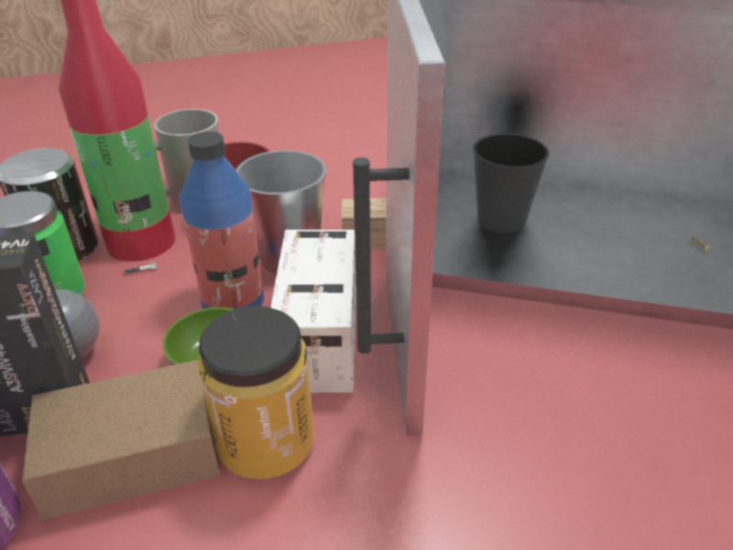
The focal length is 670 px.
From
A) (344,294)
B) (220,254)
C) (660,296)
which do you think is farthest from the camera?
(660,296)

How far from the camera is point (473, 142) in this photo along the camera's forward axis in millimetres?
808

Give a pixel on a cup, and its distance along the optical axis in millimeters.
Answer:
[283,205], 643 millimeters

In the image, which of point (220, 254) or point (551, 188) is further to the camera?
point (551, 188)

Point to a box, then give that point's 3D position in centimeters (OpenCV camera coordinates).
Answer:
[321,302], at (-3.7, 2.2, 55.2)

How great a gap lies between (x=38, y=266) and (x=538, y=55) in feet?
1.78

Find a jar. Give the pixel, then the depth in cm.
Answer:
[257, 390], 44.6 cm

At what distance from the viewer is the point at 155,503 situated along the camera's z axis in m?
0.49

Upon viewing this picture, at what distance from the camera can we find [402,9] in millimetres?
426

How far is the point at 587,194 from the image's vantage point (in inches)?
31.36

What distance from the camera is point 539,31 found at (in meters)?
0.71

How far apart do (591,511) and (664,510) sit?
53mm

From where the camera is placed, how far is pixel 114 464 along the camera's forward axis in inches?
18.41

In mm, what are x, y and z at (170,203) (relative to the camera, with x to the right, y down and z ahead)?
(-241, -88, 825)

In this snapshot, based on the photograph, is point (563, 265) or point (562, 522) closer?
point (562, 522)

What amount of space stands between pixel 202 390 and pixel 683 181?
1.941 ft

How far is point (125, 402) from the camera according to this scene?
50.4cm

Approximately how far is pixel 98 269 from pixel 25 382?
0.746ft

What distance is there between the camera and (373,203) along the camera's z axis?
29.12 inches

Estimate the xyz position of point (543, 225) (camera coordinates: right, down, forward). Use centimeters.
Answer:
(19.7, -5.4, 74.4)

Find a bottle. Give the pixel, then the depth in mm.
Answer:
(220, 227), 586 mm
